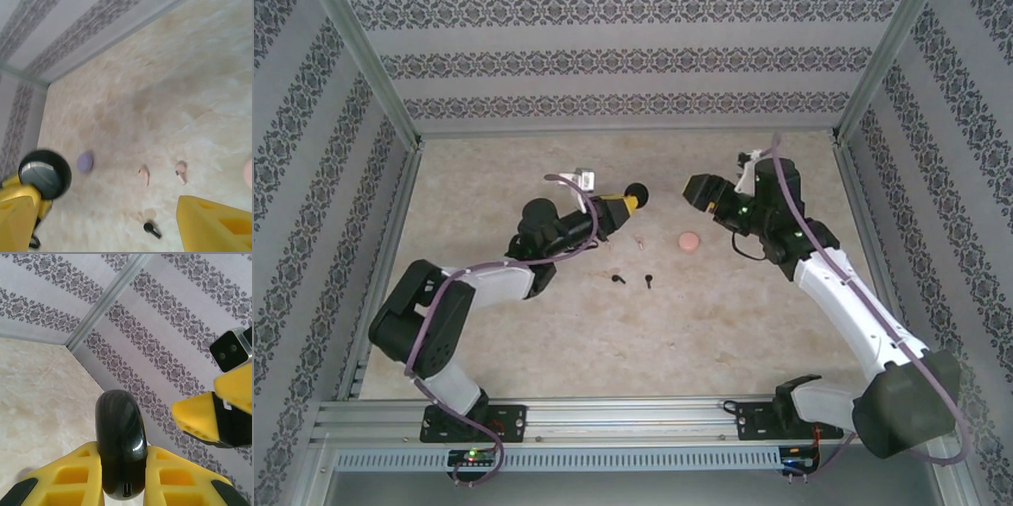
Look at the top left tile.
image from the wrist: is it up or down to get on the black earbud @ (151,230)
down
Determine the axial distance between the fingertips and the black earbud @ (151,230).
16.0cm
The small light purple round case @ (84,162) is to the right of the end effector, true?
no
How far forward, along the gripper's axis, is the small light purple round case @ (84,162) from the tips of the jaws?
34.9cm
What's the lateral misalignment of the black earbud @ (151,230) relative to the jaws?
7.7cm right
